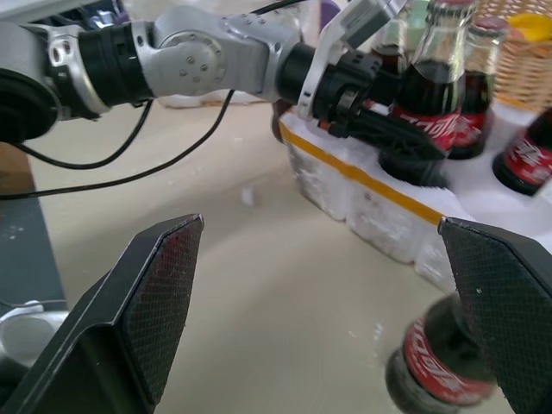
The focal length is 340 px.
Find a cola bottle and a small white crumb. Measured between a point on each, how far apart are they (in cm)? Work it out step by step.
Cola bottle: pixel (487, 32), depth ≈ 25.3 cm
Small white crumb: pixel (247, 191), depth ≈ 42.2 cm
Difference across the image ≈ 22.3 cm
Depth difference = 42.2 − 25.3 = 16.9 cm
Straight-line distance = √(difference across the image² + depth difference²) = √(22.3² + 16.9²) = 28.0 cm
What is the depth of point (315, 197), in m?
0.369
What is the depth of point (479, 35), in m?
0.256
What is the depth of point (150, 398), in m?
0.065
